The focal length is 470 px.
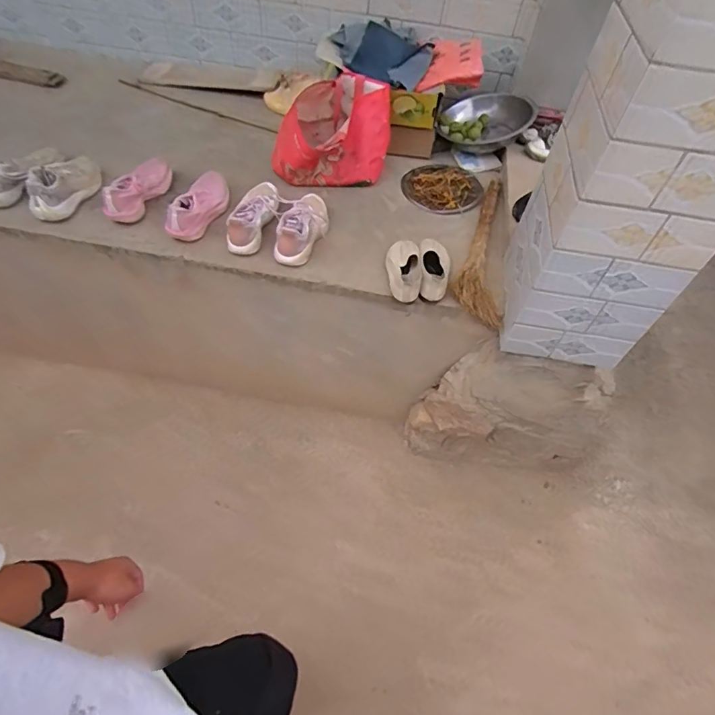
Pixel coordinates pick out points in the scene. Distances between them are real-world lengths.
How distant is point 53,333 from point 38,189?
0.556 metres

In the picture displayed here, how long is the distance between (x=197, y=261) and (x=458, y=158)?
3.107 ft

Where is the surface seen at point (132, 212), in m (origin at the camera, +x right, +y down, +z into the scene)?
(-0.604, -0.390, 1.258)

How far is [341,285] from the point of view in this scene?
124.3 centimetres

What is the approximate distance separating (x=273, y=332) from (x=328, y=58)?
93.5 cm

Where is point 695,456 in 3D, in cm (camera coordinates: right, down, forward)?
(121.4, 35.5, 166.2)

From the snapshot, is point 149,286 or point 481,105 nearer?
point 149,286

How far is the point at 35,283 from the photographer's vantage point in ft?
4.615

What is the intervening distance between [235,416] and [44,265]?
0.736 m

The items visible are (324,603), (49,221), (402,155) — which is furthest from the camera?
(402,155)

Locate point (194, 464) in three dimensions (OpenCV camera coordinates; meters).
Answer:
(-0.545, 0.358, 1.565)

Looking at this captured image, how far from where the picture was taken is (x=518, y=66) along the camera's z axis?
5.259ft

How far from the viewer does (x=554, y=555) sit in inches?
59.35

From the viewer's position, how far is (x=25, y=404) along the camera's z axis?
1600 millimetres

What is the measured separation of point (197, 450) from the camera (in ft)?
5.220

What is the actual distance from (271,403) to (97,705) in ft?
4.387

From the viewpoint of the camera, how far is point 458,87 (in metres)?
1.552

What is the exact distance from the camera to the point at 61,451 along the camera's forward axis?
5.122 ft

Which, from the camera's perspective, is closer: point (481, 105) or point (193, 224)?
point (193, 224)

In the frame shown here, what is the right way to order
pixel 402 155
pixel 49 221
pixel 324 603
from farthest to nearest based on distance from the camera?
pixel 402 155 → pixel 324 603 → pixel 49 221

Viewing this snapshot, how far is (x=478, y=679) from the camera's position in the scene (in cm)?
130.6

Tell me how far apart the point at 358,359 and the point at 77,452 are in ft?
3.268

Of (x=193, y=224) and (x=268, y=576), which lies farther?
(x=268, y=576)
